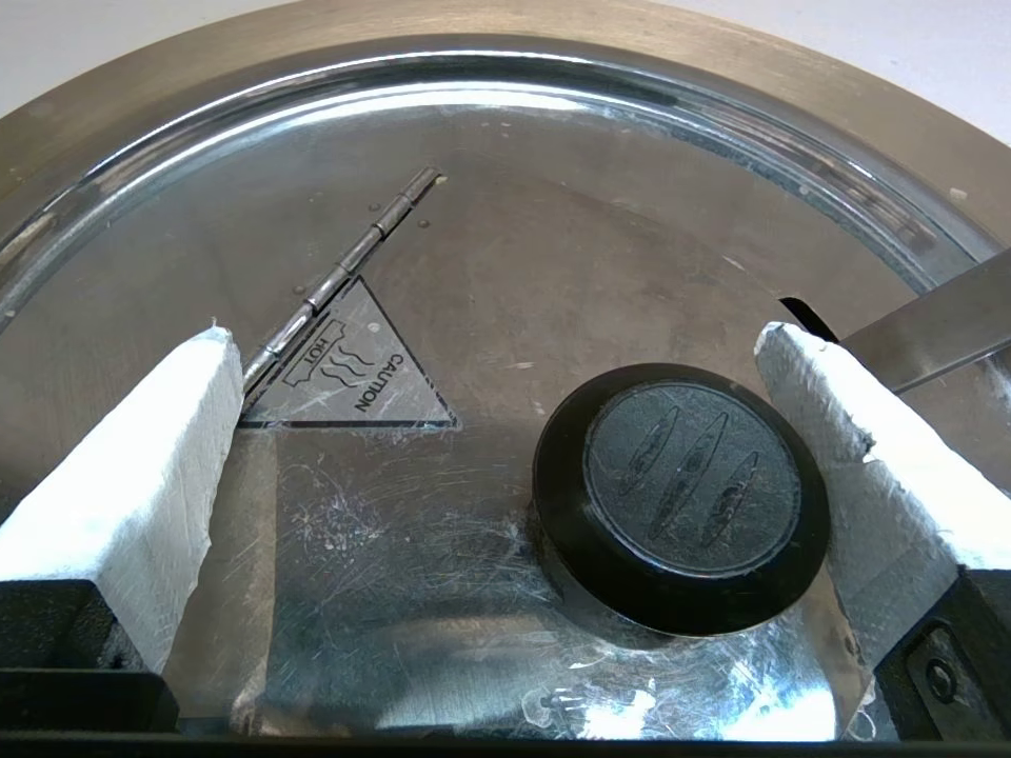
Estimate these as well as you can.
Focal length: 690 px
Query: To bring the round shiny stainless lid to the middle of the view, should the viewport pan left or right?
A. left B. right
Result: B
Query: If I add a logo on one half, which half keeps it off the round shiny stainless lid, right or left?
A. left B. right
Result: A
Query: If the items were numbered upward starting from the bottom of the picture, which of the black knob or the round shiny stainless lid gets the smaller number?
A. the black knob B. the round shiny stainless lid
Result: A
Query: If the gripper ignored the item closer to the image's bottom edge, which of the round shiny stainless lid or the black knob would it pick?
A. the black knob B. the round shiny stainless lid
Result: B
